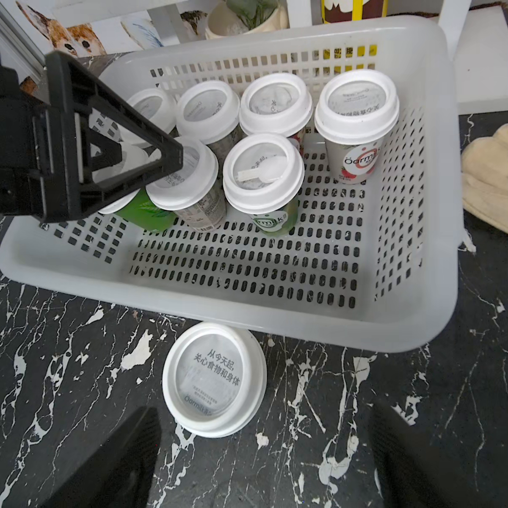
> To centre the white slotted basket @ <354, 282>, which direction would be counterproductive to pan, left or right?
Left
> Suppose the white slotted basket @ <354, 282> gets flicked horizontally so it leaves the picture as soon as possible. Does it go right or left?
Right
